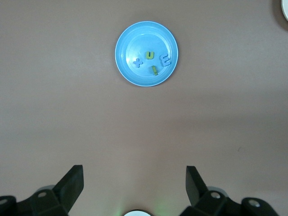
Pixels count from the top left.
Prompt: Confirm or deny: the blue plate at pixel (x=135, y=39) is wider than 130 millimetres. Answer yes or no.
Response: yes

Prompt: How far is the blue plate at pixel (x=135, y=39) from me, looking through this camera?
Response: 22.0 inches

